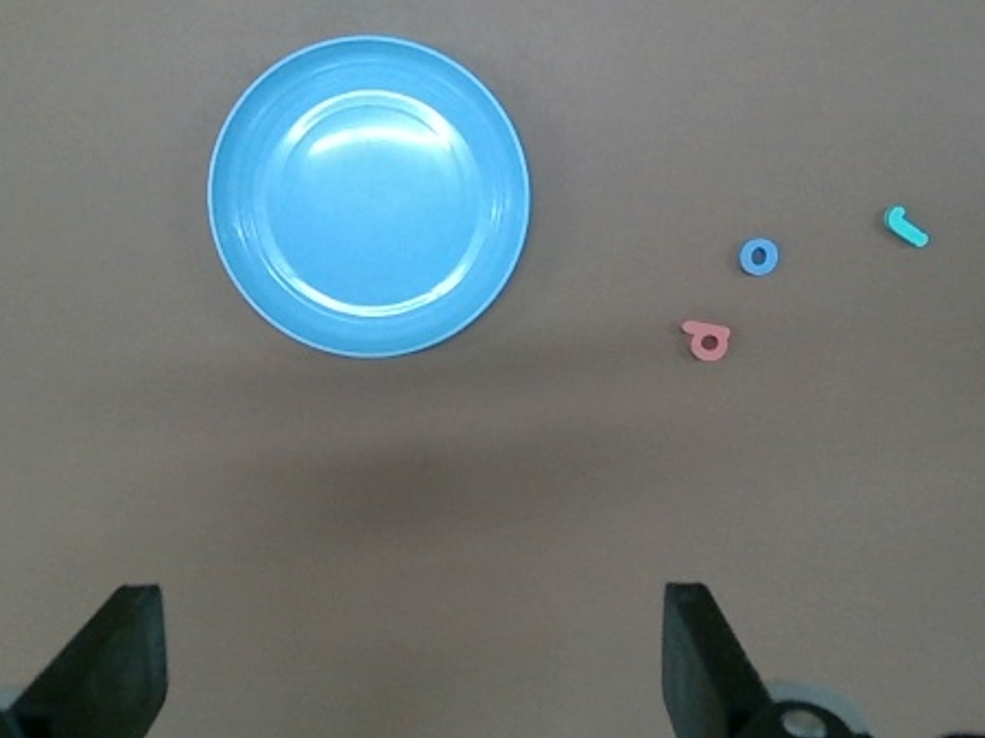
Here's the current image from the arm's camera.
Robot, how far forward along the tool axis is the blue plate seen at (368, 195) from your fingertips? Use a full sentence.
In the pointing direction, the distance still to close between the jaws and the blue plate seen at (368, 195) is 38.4 cm.
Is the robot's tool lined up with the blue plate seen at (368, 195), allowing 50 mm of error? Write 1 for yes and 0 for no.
0
